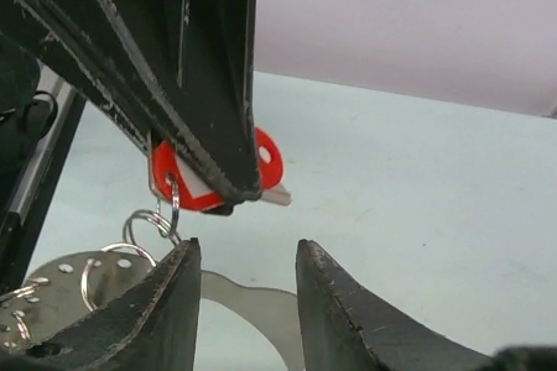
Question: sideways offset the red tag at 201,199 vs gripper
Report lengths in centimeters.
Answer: left by 1.3

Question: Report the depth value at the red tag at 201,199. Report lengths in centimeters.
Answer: 14.5

